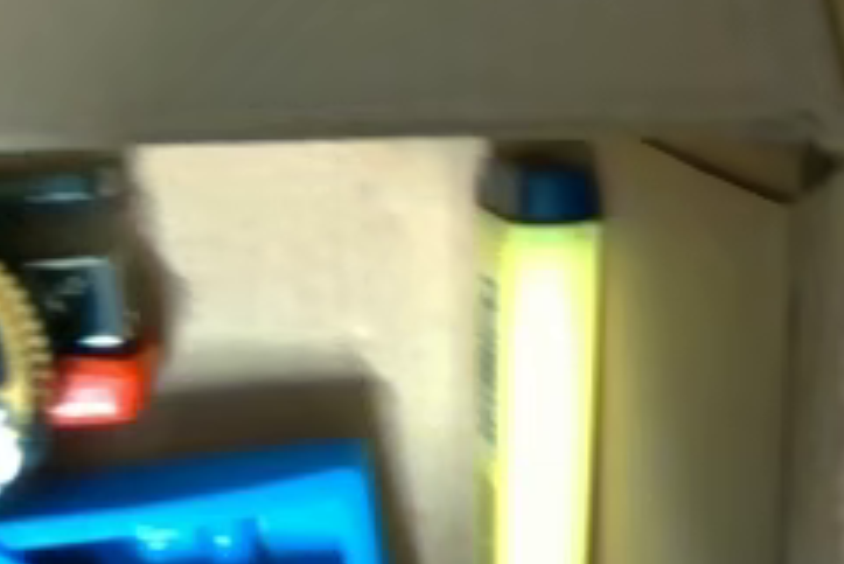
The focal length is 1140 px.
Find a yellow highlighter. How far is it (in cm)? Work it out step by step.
Position in the image: (537, 194)
Edge pixels: (476, 527), (585, 530)
Apparent span = √((585 − 476)² + (530 − 527)²) = 109 px
Physical span ≈ 1.6 cm
Distance = focal length × physical span ÷ apparent span = 1140 × 1.6 ÷ 109 = 16.7 cm
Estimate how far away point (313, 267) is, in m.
0.18
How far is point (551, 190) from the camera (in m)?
0.16
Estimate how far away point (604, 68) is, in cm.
8.6
